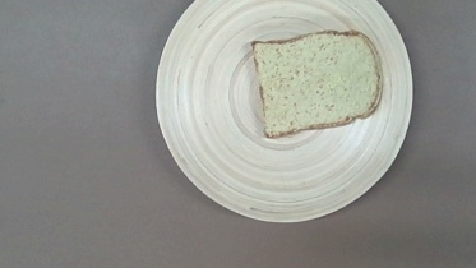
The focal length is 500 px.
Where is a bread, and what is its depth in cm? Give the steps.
Location: (318, 79)
Edges: (259, 90), (380, 72)
Span in the image = sqrt((380 - 259)**2 + (90 - 72)**2) = 122 px
True span ~ 14.4 cm
Distance = focal length * true span / span in the image = 500 * 14.4 / 122 = 59.0 cm
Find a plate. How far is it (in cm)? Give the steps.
Location: (299, 178)
Edges: (156, 92), (411, 92)
Span in the image = 411 - 156 = 255 px
True span ~ 30.6 cm
Distance = focal length * true span / span in the image = 500 * 30.6 / 255 = 60.0 cm
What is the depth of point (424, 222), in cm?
64.2
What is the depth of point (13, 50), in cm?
63.4
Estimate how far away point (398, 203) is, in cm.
64.2
